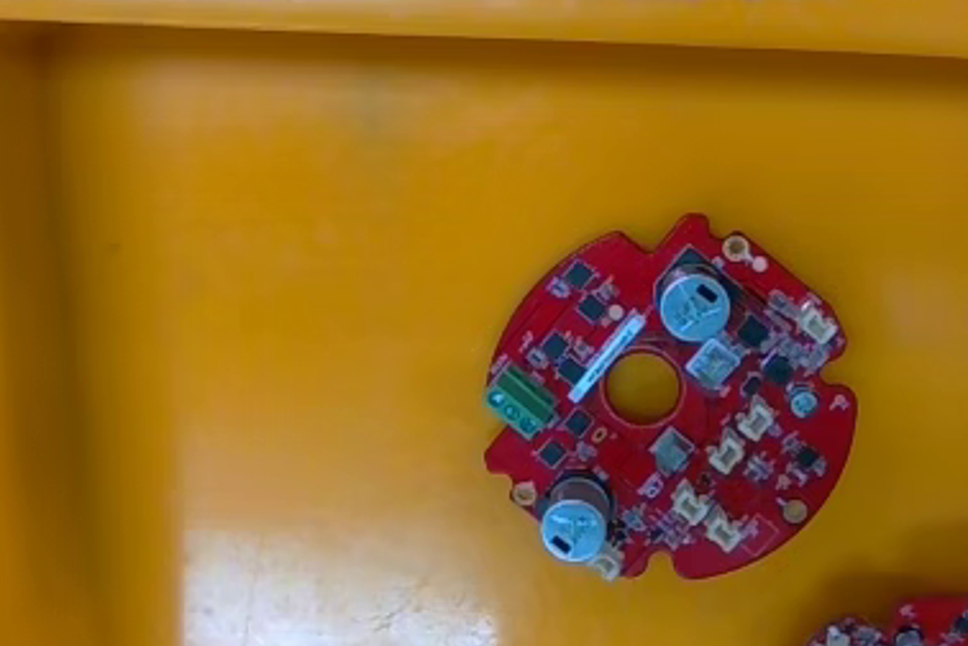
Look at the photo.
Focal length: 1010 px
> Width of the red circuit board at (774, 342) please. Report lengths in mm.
About 90 mm.
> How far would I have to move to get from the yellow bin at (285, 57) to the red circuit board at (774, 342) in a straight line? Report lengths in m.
About 0.137 m.
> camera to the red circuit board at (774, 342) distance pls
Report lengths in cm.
About 24.8 cm.
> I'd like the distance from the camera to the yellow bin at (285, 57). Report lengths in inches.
About 9.4 in.
